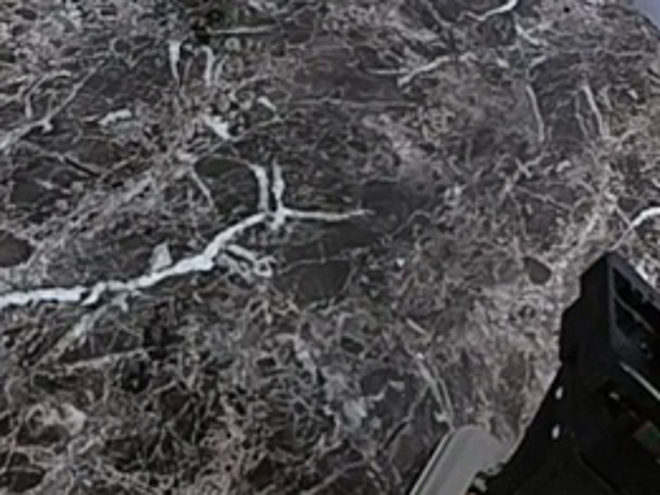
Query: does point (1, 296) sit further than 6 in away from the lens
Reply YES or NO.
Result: YES.
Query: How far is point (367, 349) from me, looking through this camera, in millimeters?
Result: 353 mm.
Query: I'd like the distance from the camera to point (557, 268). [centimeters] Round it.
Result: 43 cm.
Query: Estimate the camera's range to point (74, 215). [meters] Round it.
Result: 0.32 m.
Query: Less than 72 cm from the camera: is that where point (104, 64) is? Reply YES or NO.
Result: YES.
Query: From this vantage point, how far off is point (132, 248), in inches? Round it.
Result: 13 in.
